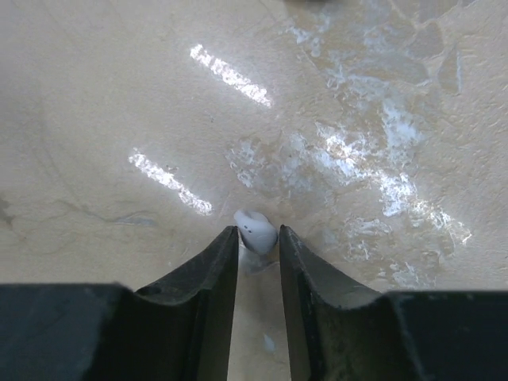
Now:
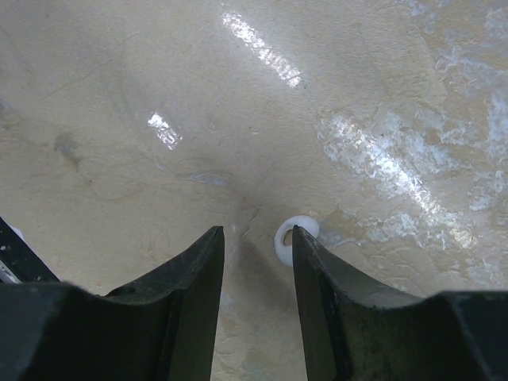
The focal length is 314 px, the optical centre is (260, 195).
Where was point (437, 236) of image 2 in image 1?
[359, 246]
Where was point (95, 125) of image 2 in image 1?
[24, 183]
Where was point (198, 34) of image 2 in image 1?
[108, 85]
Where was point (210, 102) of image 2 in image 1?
[127, 147]
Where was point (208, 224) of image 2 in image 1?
[140, 264]
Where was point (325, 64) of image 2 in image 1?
[227, 97]
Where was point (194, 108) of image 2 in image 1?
[113, 154]
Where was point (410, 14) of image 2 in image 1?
[296, 42]
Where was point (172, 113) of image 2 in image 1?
[94, 162]
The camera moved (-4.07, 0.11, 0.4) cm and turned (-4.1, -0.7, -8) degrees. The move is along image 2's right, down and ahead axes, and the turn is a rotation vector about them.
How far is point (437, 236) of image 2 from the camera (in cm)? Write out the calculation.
Same point in image 1: (359, 246)
Lens distortion: small
Corrected for the turn = (359, 246) rotated by (4.1, 0.7, 8) degrees = (356, 237)
Parallax in x = 356 - 437 = -81 px
Pixels from centre = 356 - 260 = 96 px
Depth = (focal length * move right - pixels from centre * move ahead) / parallax = (314 * (-4.07) - 96 * 0.4) / (-81) = (-1277.98 - 38.4) / (-81) = -1316.38 / (-81) = 16.3 cm
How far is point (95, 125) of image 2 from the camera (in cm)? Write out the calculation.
Same point in image 1: (24, 183)
Lens distortion: small
Corrected for the turn = (24, 183) rotated by (4.1, 0.7, 8) degrees = (33, 128)
Parallax in x = 33 - 95 = -62 px
Pixels from centre = 33 - 260 = -227 px
Depth = (focal length * move right - pixels from centre * move ahead) / parallax = (314 * (-4.07) - (-227) * 0.4) / (-62) = (-1277.98 - (-90.8)) / (-62) = -1187.18 / (-62) = 19.1 cm
